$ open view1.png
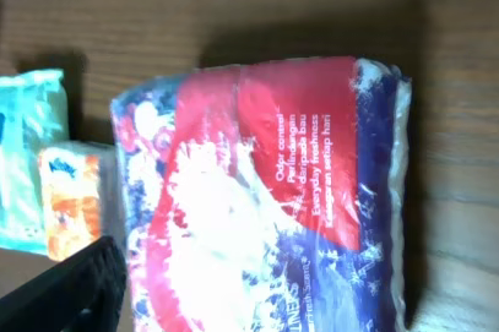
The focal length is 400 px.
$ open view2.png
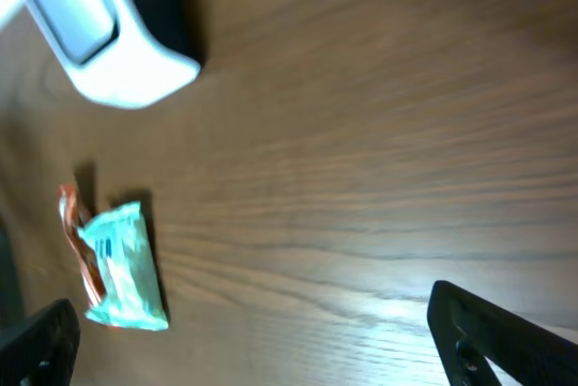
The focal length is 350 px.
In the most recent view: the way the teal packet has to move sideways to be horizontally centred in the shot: right.
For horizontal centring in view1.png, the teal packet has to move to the right.
